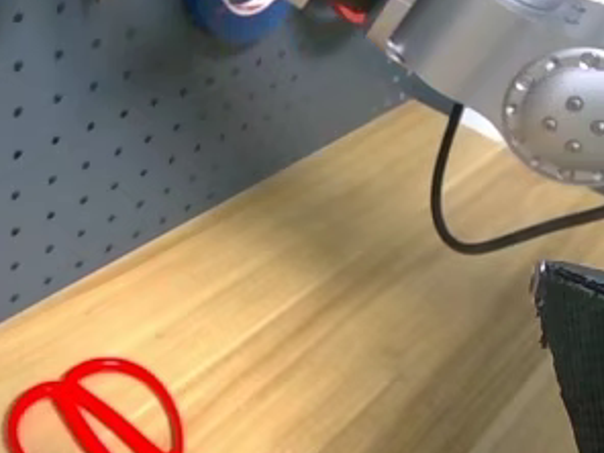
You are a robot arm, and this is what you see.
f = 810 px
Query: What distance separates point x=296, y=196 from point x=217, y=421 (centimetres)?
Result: 22 cm.
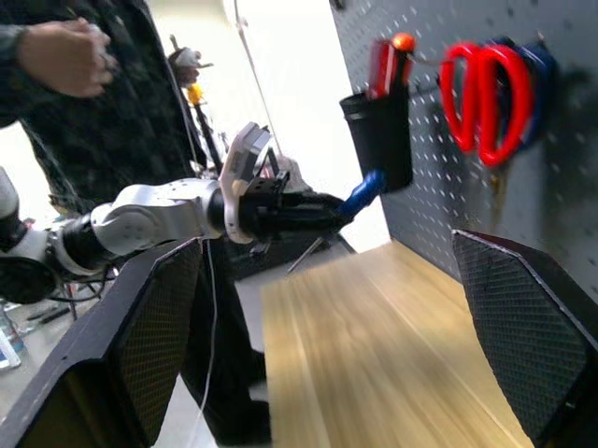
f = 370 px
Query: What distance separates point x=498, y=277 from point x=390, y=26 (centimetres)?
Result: 48 cm.
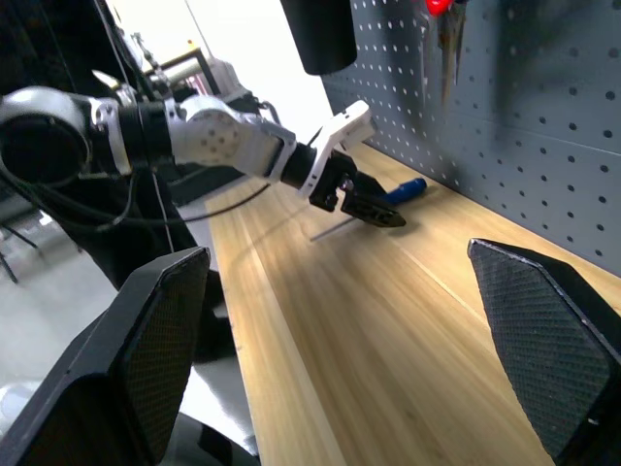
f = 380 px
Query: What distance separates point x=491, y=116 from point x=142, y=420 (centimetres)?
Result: 37 cm.
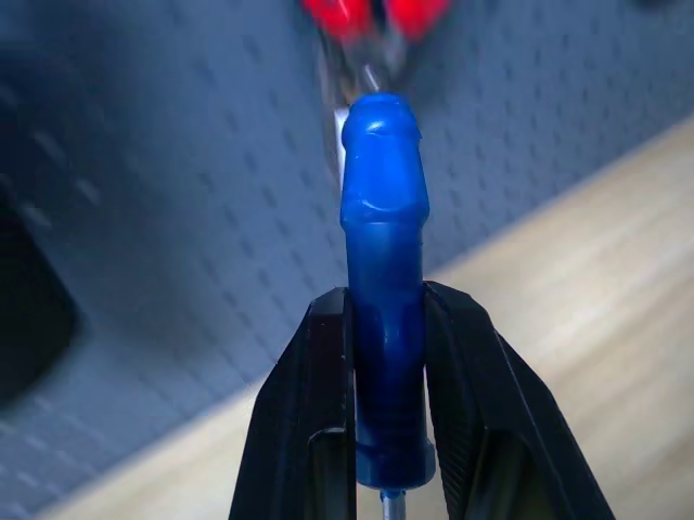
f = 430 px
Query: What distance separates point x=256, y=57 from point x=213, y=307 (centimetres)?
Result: 13 cm.
